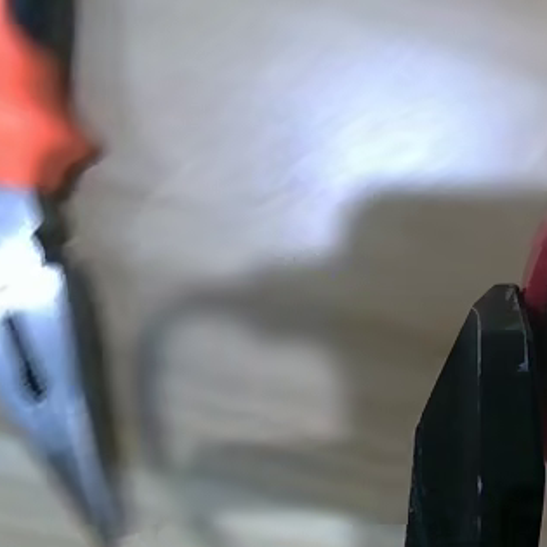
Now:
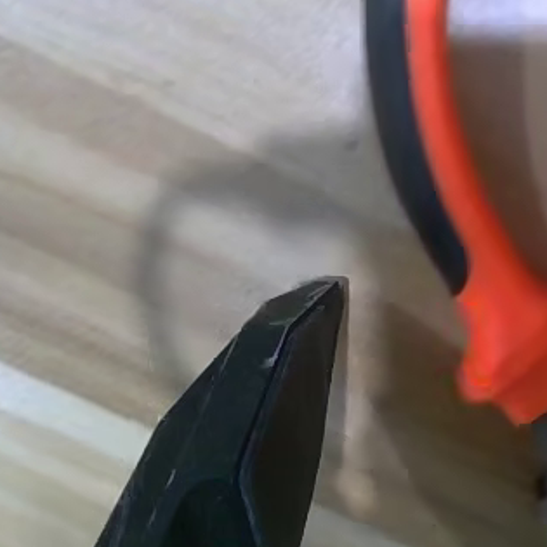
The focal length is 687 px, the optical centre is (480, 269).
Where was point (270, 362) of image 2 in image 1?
on the gripper
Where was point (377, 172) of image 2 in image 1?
out of view
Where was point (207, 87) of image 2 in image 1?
out of view
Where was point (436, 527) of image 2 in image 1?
out of view
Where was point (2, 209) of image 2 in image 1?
out of view
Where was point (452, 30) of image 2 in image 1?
out of view
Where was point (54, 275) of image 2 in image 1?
out of view
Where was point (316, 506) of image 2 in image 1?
out of view
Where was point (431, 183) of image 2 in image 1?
out of view
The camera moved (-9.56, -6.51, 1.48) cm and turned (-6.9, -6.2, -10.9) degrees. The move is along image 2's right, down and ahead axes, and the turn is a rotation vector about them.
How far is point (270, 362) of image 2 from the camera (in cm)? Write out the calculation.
Same point in image 1: it moves with the camera, so can't triangulate
Depth by eye: about 9.3 cm
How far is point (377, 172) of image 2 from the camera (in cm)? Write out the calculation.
Same point in image 1: out of view, so can't triangulate
Depth by eye: about 12.0 cm
